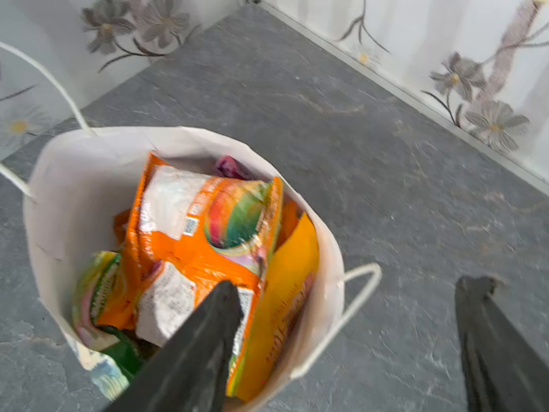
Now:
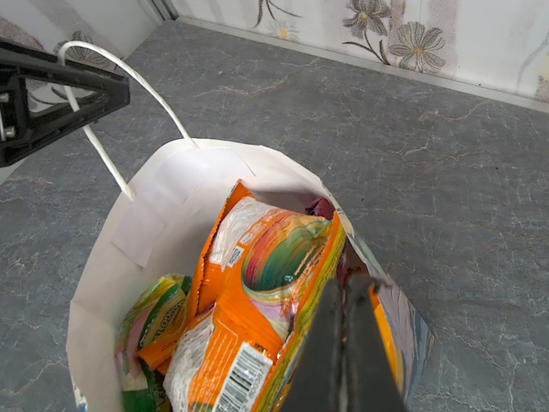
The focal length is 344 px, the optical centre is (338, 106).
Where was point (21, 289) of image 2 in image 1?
hidden
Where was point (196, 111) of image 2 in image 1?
[269, 110]
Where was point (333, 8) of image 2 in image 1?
[427, 59]
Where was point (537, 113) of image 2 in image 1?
out of view
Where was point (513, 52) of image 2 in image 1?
out of view
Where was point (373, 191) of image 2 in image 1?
[430, 255]
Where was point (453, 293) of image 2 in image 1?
hidden
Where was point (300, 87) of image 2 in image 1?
[372, 122]
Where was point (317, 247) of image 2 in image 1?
moved
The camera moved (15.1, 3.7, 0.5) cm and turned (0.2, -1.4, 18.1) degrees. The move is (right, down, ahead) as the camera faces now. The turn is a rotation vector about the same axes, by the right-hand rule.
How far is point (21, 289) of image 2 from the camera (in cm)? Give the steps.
Same point in image 1: hidden, so can't triangulate
Depth ≈ 46.8 cm
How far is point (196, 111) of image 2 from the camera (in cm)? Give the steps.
Same point in image 1: (269, 110)
Lens distortion: small
With the camera's turn undone = (269, 110) rotated by (-0.2, 1.4, -18.1) degrees = (282, 131)
Parallax in x = 282 − 196 = 86 px
Pixels from centre = 282 − 338 = -56 px
Depth = (focal length × move right − pixels from centre × move ahead) / parallax = (344 × 15.1 − (-56) × 0.5) / 86 = (5194.4 − (-28)) / 86 = 5222.4 / 86 = 60.7 cm
